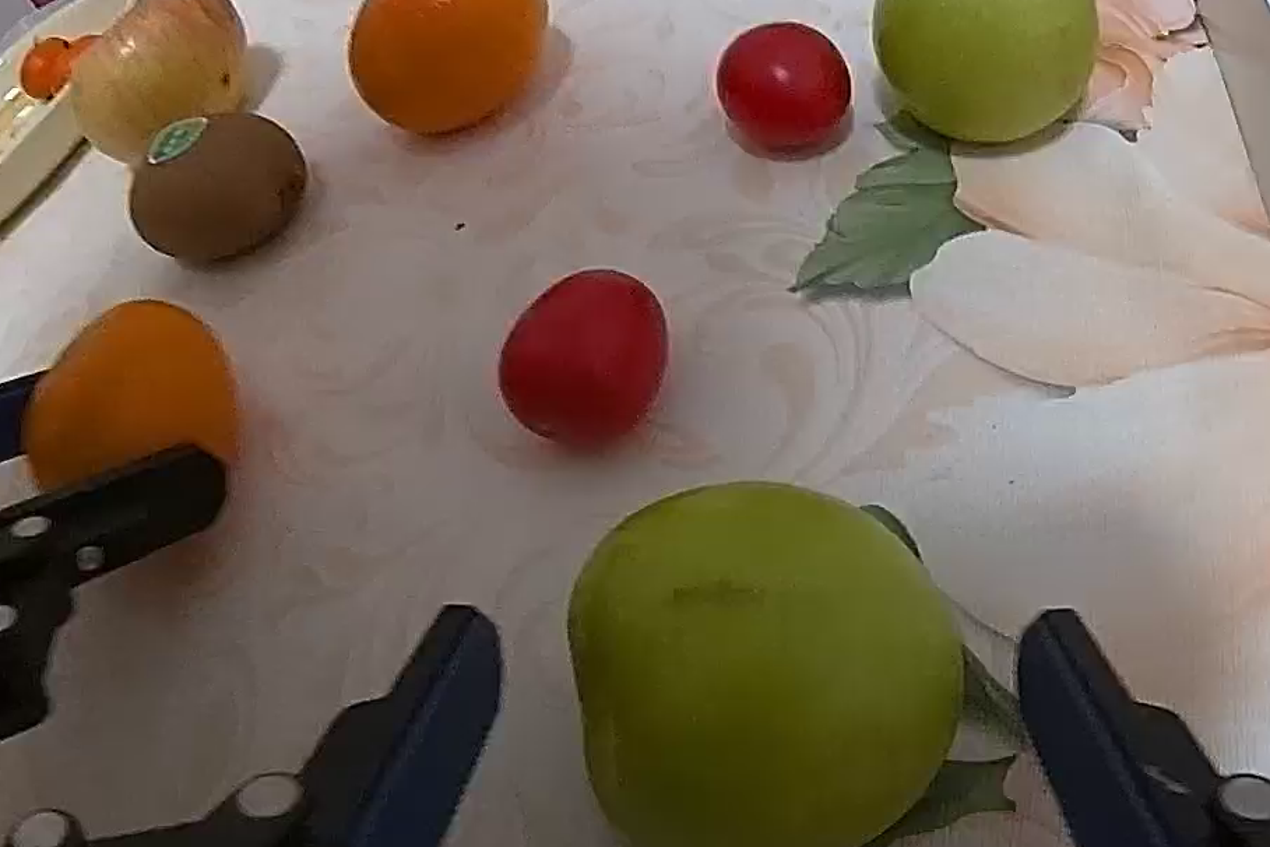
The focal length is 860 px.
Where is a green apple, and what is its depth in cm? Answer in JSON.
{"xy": [762, 643], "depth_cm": 8.8}
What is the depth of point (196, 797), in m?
0.13
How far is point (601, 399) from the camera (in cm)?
14.7
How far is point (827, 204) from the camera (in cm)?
18.8
